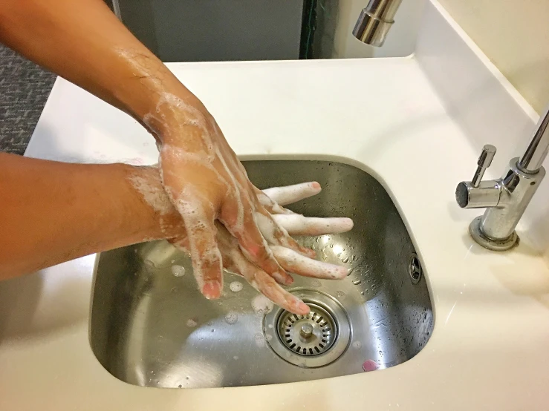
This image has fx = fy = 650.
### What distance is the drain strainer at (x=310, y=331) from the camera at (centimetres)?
I'd say 86.6 centimetres.

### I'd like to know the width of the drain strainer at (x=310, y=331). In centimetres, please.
I'd put it at 11.0 centimetres.

